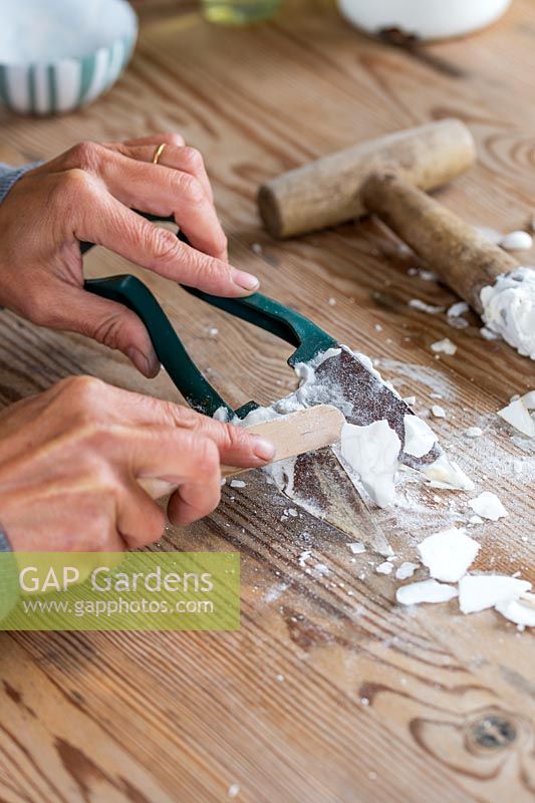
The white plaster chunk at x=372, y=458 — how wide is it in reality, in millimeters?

28 millimeters

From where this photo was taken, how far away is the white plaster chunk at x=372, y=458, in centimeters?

84.6 centimeters

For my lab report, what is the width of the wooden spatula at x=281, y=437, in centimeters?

1.9 centimeters

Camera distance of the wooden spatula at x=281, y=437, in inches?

32.4 inches

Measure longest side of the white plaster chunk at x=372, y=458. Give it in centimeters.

4.2 centimeters

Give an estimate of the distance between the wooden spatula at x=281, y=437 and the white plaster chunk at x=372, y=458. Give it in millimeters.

53 millimeters

